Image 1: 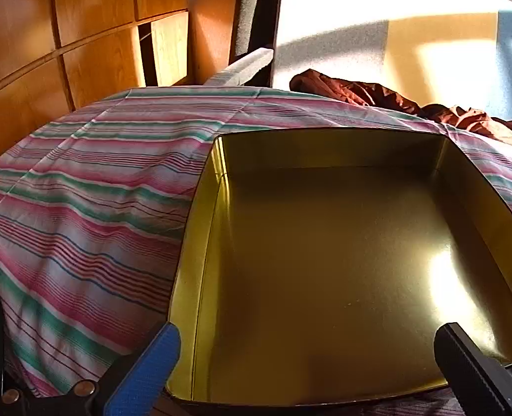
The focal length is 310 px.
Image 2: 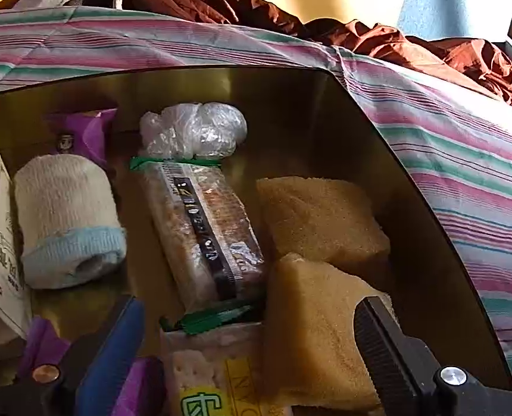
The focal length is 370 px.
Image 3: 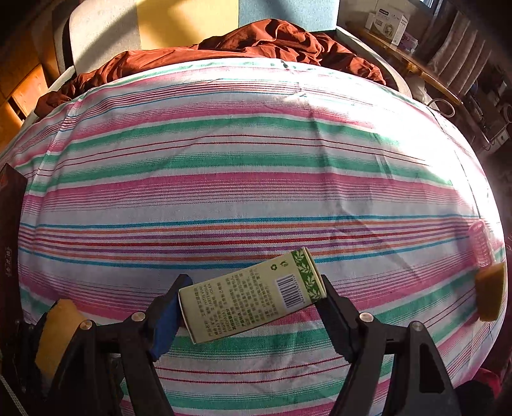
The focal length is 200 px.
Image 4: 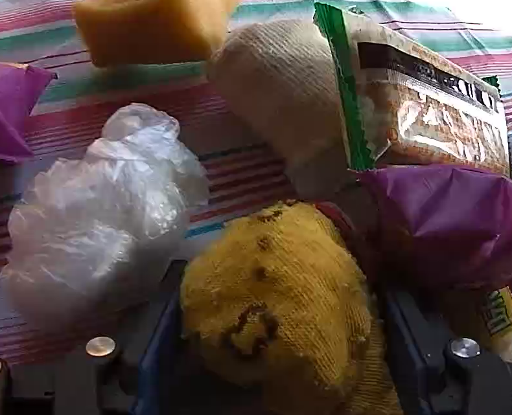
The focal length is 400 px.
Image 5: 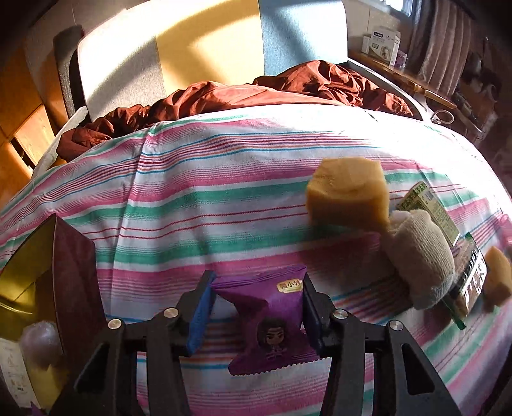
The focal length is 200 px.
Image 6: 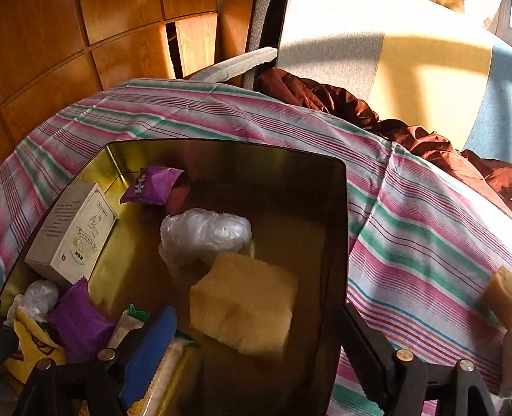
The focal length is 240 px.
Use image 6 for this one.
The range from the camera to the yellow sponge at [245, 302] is 13.9 cm.
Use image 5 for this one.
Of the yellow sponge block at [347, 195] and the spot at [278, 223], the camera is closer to the yellow sponge block at [347, 195].
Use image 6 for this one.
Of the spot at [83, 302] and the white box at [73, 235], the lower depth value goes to the spot at [83, 302].
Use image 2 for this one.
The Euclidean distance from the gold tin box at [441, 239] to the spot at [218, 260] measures 11.6 cm.
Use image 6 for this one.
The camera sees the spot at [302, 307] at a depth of 17.1 cm.
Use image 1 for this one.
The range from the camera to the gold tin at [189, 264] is 21.6 cm.
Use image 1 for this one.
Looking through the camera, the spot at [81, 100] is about 81.0 cm away.
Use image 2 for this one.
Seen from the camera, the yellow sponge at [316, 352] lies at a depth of 13.2 cm.
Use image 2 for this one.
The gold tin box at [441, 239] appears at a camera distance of 17.5 cm.
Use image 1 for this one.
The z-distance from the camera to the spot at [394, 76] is 87.4 cm.
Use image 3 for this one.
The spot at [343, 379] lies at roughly 9.6 cm from the camera.
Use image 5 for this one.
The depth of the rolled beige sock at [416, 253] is 9.9 cm.
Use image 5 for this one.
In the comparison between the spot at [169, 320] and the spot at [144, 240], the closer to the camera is the spot at [169, 320].
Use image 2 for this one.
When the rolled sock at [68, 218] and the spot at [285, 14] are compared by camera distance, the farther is the spot at [285, 14].
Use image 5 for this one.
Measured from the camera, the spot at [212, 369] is 9.6 cm away.
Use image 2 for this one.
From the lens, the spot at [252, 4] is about 48.4 cm away.
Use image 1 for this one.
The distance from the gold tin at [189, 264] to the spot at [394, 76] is 95.4 cm.
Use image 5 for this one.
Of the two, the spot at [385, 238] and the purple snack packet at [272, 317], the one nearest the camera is the purple snack packet at [272, 317].
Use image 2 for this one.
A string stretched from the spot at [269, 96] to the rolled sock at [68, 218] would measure 17.4 cm.
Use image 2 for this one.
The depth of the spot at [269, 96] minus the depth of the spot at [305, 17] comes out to -58.0 cm.
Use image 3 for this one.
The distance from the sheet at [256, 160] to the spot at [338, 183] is 7.1 cm.
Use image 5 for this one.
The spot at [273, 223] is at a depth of 14.9 cm.
